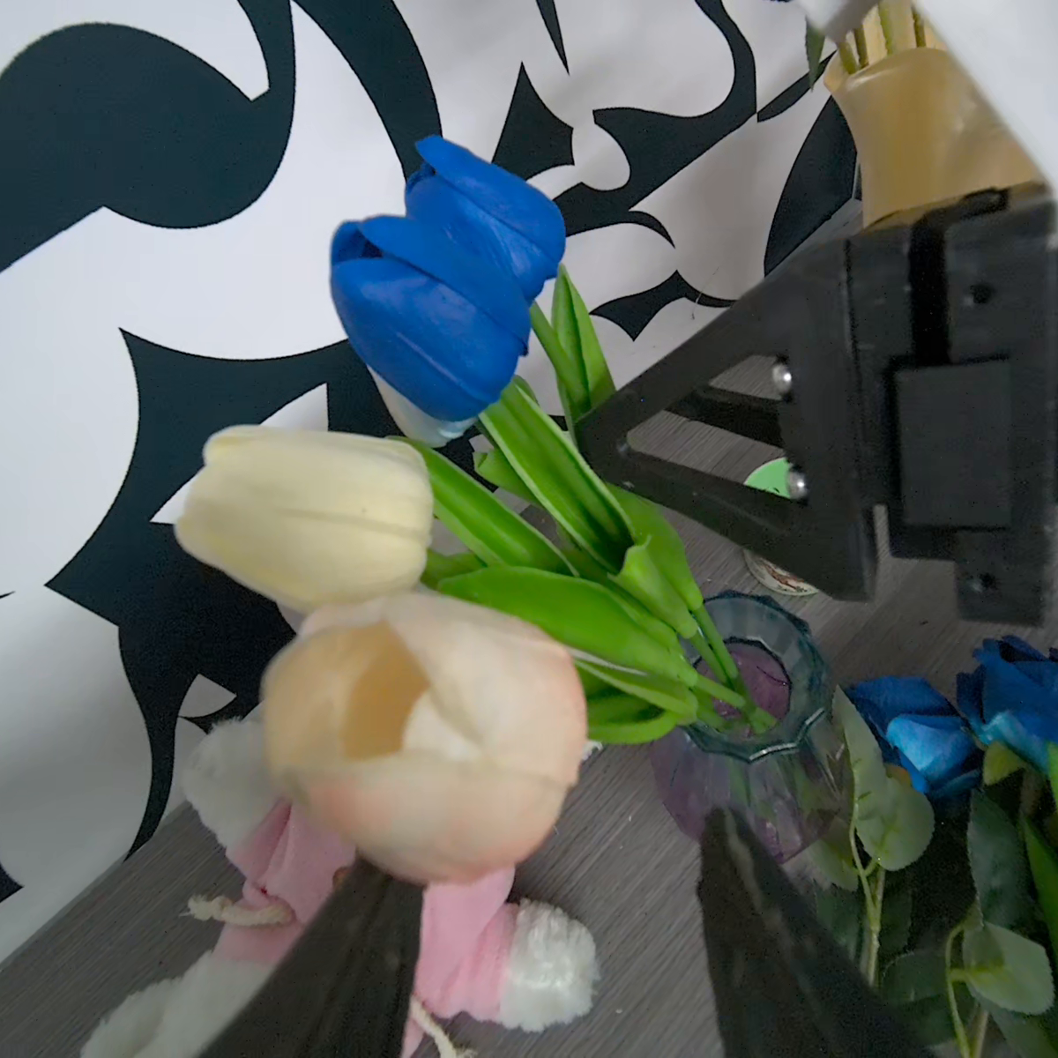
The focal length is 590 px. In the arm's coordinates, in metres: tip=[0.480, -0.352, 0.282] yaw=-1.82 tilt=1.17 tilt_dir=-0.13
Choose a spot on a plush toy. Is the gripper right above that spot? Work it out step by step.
Plush toy: at (503, 957)
Going straight down, the gripper lands at: (553, 843)
Error right in the image: about -0.083 m
Error up in the image: about 0.001 m
Image right, in the arm's axes = (cos(yaw), sin(yaw)) = (cos(-1.82), sin(-1.82)) = (-0.247, -0.969)
Image up, in the arm's axes = (-sin(yaw), cos(yaw)) = (0.969, -0.247)
Move = error right * image right + error up * image up = -0.083 * (-0.247, -0.969) + 0.001 * (0.969, -0.247) = (0.021, 0.080) m
Target = tip + move = (0.480, -0.352) + (0.021, 0.080) = (0.501, -0.272) m
Distance to move = sqrt(0.021^2 + 0.080^2) = 0.083 m
Lined up (within 0.02 m)? 0.083 >= 0.02, so no
